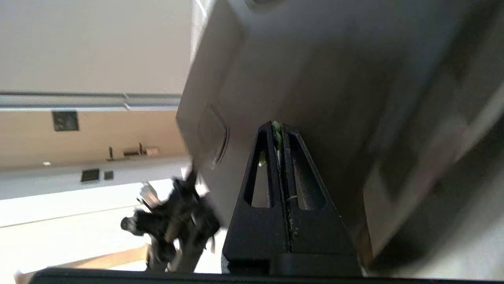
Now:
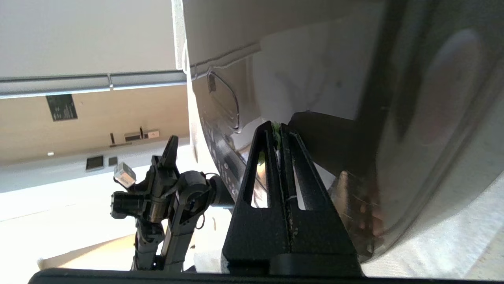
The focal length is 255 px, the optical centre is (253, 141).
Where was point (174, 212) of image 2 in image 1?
[188, 233]
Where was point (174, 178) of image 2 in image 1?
[194, 200]
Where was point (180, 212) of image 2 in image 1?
[194, 234]
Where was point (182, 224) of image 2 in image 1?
[196, 245]
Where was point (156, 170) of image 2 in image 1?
[177, 192]
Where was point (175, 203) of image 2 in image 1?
[190, 224]
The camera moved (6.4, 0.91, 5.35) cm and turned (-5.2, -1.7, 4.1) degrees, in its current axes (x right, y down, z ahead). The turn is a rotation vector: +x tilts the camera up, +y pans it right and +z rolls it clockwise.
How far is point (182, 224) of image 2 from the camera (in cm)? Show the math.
Same point in image 1: (196, 245)
Lens distortion: small
Corrected for the turn = (196, 245) rotated by (5.2, 1.7, -4.1) degrees = (212, 222)
Disparity in x = 212 − 182 = 30 px
Pixels from centre = 212 − 253 = -41 px
Depth = (focal length × move right − pixels from centre × move ahead) / disparity = (255 × 6.4 − (-41) × 5.35) / 30 = (1632 − (-219.35)) / 30 = 1851.35 / 30 = 61.7 cm
